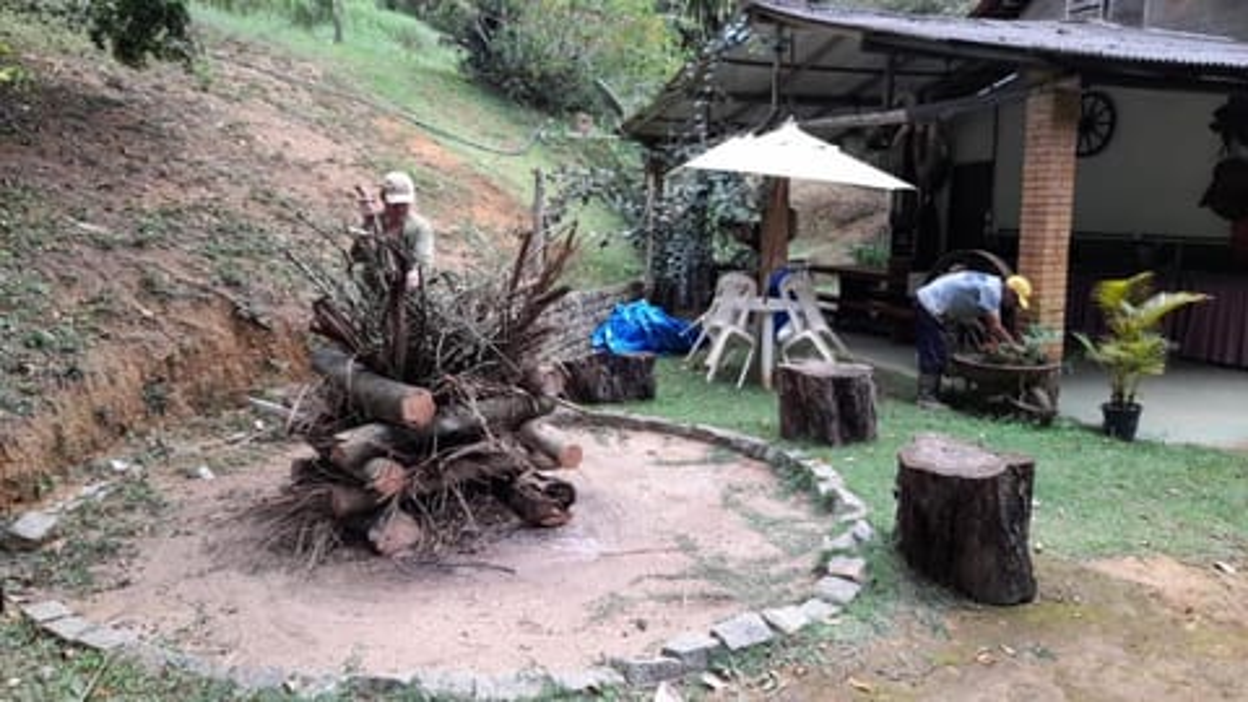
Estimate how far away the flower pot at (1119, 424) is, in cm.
660.2
